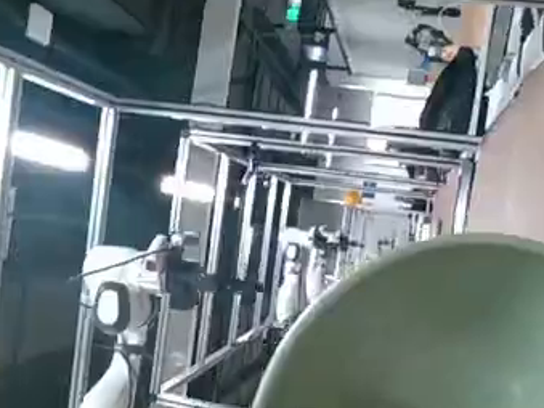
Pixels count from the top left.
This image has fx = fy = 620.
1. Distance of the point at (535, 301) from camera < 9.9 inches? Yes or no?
yes
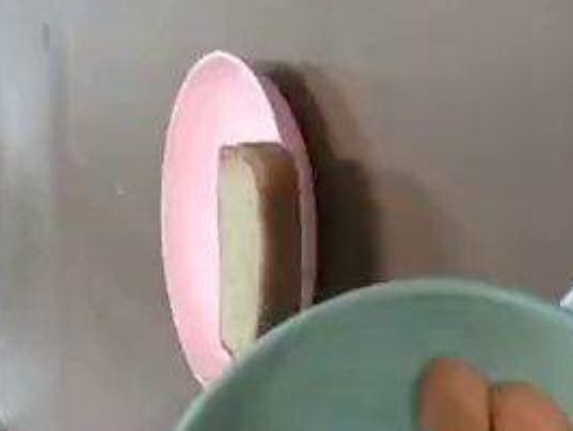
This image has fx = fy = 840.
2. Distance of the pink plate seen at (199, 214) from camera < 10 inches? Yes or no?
no
